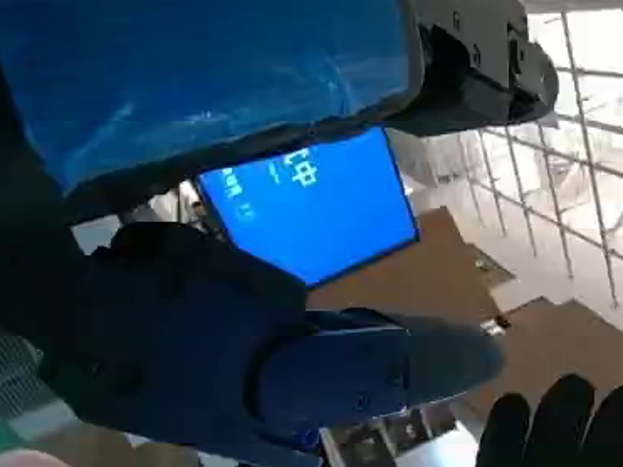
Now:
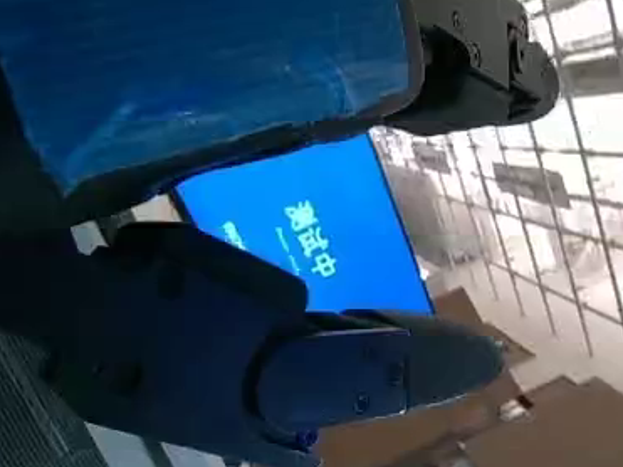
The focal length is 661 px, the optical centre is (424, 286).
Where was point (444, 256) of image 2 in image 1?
[428, 173]
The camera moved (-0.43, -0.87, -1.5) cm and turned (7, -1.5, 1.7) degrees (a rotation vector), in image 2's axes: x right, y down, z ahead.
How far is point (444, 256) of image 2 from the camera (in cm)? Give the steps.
In image 1: (428, 173)
Lens distortion: small
Corrected for the turn = (428, 173) rotated by (-7, 1.5, -1.7) degrees = (443, 254)
Shift in y = 254 - 256 = -2 px, too small to triangulate
Estimated depth ≈ 631.3 cm
